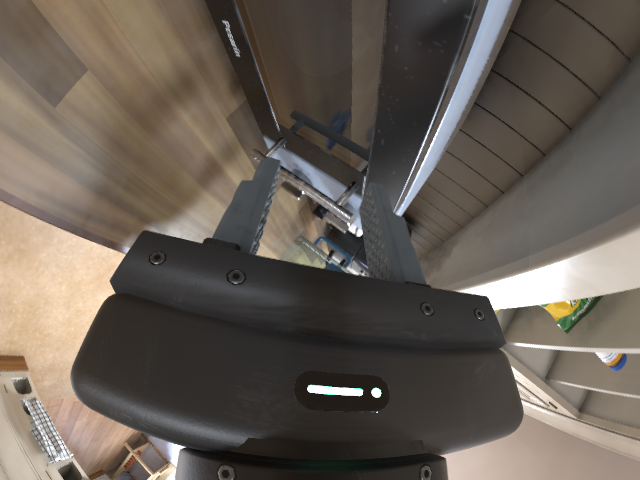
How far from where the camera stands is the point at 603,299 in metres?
0.25

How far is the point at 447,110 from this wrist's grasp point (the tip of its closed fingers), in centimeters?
11.0

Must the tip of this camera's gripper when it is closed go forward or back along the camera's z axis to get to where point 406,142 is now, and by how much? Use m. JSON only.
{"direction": "forward", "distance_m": 0.028}

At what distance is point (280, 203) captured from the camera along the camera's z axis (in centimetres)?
58.6

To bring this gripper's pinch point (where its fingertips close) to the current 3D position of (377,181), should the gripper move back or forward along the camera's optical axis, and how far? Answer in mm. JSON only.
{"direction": "forward", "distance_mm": 108}

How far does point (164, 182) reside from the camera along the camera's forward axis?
28.1cm

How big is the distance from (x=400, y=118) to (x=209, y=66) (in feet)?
0.70

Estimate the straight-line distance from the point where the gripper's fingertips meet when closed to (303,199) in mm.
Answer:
537

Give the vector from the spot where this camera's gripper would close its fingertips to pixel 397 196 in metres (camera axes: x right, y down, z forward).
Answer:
(0.076, -0.012, 0.104)

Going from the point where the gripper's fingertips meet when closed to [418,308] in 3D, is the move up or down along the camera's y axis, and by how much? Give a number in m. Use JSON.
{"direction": "down", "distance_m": 0.050}

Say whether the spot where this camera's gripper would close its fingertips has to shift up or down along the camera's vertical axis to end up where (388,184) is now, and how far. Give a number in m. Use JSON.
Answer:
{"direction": "up", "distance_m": 0.022}

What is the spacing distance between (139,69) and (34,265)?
1.36 meters

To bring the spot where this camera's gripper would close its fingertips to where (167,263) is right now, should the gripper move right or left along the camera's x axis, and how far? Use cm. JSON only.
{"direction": "left", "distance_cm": 3.8}

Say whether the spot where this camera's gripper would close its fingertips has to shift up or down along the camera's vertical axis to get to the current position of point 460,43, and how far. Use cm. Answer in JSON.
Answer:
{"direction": "up", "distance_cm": 5.8}

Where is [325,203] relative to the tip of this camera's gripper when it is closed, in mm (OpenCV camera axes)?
(5, -8, 137)

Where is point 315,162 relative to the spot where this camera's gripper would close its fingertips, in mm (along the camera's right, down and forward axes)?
(-7, -65, 171)

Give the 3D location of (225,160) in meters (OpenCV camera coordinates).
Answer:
(-0.135, -0.113, 0.352)

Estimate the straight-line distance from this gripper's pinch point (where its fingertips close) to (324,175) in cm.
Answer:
19.5

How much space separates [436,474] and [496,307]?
33.8 cm

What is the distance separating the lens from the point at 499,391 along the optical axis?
1.96 inches
